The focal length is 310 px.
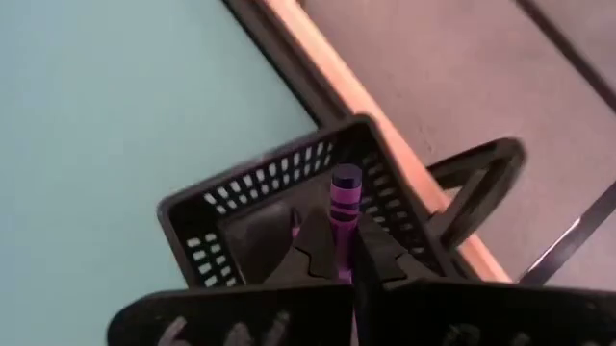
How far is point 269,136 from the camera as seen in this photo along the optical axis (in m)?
0.21

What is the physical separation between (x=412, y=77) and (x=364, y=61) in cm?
18.9

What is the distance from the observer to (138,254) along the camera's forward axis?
0.19 metres

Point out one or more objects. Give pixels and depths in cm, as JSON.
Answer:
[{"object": "purple crayon", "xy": [343, 208], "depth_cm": 9.4}, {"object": "black basket", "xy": [208, 216], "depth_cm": 17.3}]

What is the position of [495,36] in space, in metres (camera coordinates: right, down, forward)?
(0.739, -0.560, 1.249)

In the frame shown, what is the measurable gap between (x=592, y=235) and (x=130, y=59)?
1.50 metres

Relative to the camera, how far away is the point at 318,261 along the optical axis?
7.0cm

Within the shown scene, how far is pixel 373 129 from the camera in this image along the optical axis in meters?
0.16

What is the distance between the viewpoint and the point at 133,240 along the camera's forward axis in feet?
0.62

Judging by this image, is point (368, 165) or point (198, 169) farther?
point (198, 169)

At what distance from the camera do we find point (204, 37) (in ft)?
0.73

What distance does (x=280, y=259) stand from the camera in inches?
7.44

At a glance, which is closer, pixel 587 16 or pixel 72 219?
pixel 72 219

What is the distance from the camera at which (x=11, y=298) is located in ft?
0.57

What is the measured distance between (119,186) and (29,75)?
0.10 m

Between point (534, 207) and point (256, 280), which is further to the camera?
point (534, 207)

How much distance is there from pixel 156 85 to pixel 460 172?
8.68 inches

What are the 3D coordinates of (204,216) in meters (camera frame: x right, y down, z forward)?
(-0.058, 0.023, 0.169)
